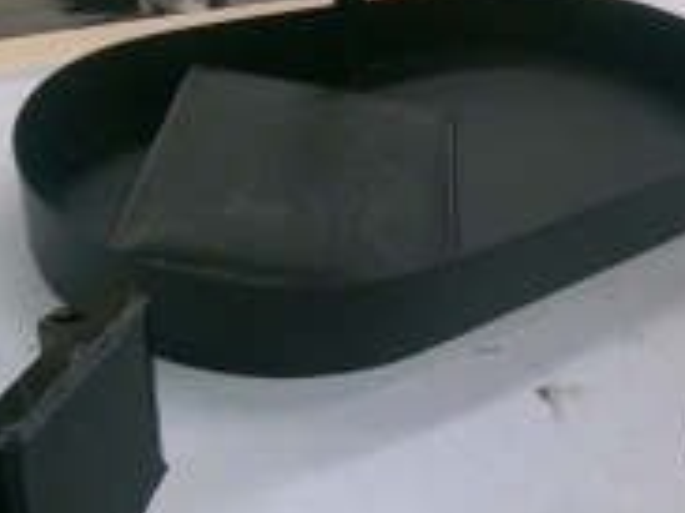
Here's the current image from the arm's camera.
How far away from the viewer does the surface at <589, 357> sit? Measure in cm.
Maybe 22.5 cm.
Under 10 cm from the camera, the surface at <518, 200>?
No.
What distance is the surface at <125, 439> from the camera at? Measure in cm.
About 9.0 cm.
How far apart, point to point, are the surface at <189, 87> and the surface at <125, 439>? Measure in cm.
It comes to 21.5 cm.
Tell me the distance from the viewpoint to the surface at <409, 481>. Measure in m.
The depth is 0.184 m.
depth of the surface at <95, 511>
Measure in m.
Around 0.081 m.
